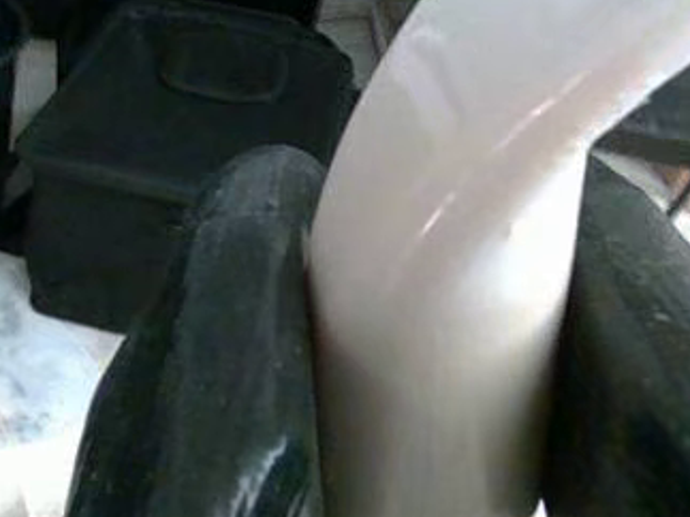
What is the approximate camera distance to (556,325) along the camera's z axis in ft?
0.211

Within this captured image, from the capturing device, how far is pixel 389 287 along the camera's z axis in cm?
6.1

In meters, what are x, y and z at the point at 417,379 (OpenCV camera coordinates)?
(0.005, 0.009, 0.065)

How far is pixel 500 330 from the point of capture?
0.204 feet

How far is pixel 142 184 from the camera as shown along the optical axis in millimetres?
891

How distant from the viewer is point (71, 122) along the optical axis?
3.099 ft

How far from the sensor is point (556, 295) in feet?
0.206

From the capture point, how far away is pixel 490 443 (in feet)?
0.228

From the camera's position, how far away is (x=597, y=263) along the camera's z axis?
0.216ft

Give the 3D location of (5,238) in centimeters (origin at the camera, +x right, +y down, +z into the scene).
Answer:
(-43.1, -2.7, 108.3)

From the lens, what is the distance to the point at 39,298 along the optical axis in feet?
3.352

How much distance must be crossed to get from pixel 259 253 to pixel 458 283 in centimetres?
1.7

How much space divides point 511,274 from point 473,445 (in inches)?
0.65

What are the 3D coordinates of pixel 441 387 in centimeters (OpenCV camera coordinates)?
(0.7, 0.9, 6.6)
